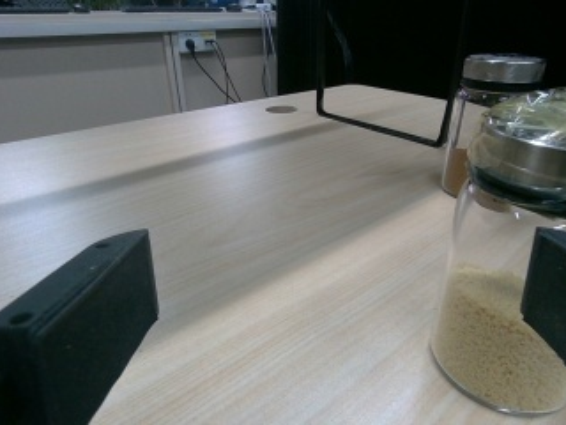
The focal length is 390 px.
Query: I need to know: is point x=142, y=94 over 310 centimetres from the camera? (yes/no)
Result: No
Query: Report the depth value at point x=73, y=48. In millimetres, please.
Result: 1432 millimetres
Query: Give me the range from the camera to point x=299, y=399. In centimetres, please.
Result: 15.6 centimetres
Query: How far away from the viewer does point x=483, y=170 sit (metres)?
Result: 0.122 metres
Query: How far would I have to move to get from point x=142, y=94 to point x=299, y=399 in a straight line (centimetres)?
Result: 167.8 centimetres
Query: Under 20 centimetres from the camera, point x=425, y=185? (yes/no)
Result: No
